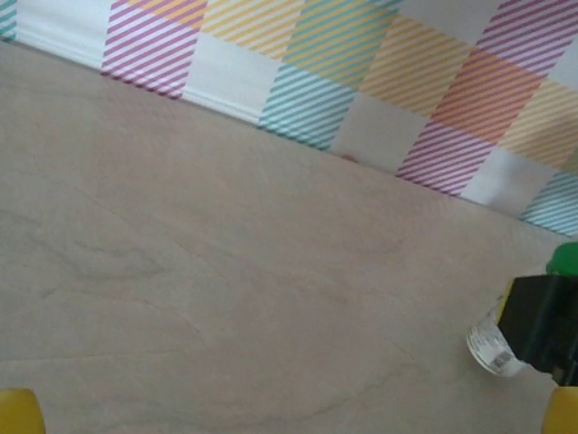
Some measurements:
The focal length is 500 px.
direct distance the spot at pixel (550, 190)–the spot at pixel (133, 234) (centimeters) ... 49.8
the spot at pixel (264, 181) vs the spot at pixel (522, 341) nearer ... spot at pixel (522, 341)
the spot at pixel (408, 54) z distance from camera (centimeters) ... 51.3
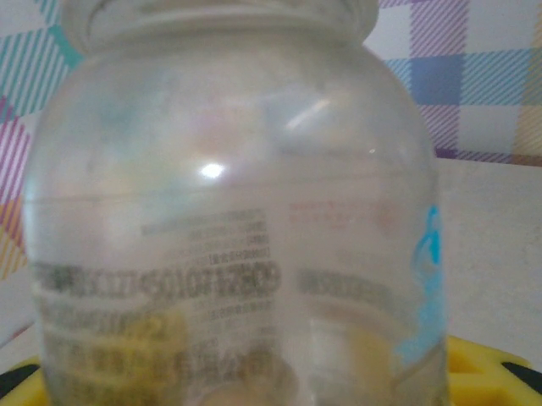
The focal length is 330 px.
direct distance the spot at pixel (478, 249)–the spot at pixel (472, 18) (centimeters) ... 37.4
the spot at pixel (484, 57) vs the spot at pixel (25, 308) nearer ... spot at pixel (25, 308)
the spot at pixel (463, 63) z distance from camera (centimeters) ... 56.0
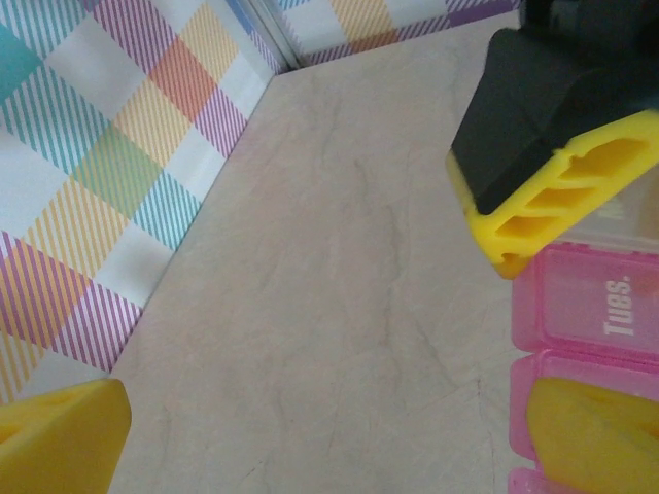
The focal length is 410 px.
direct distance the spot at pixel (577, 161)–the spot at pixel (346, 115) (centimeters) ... 50.4
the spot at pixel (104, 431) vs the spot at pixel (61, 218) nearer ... spot at pixel (104, 431)
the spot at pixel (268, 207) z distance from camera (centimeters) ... 52.7
